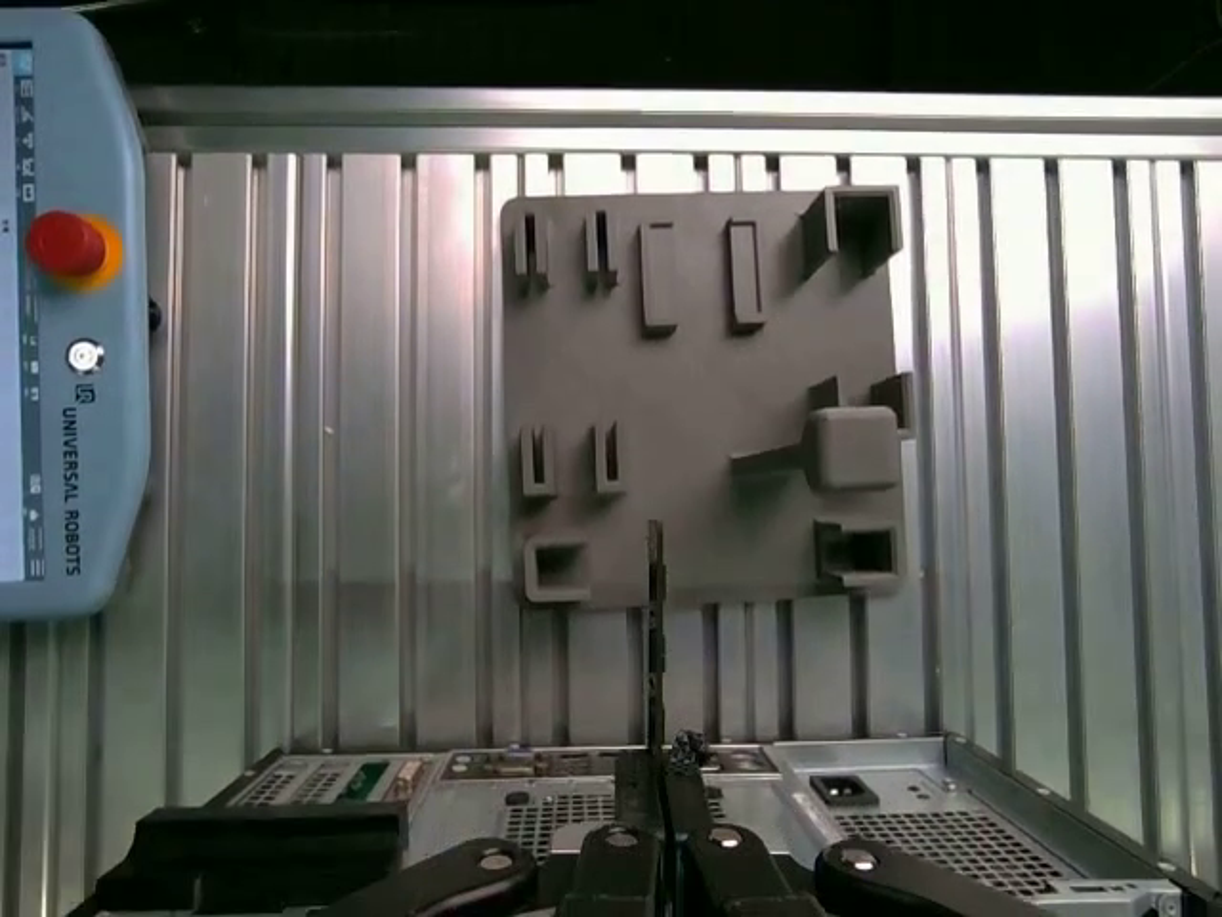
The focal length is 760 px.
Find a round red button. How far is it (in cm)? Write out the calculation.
Location: (65, 247)
Edge pixels: (66, 213), (66, 276)
Span in pixels = 276 - 213 = 63 px
Actual span ≈ 2.8 cm
Depth = focal length × actual span / span in pixels = 760 × 2.8 / 63 = 33.8 cm
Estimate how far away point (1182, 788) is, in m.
0.40
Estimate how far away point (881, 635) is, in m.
0.40
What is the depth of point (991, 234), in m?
0.41
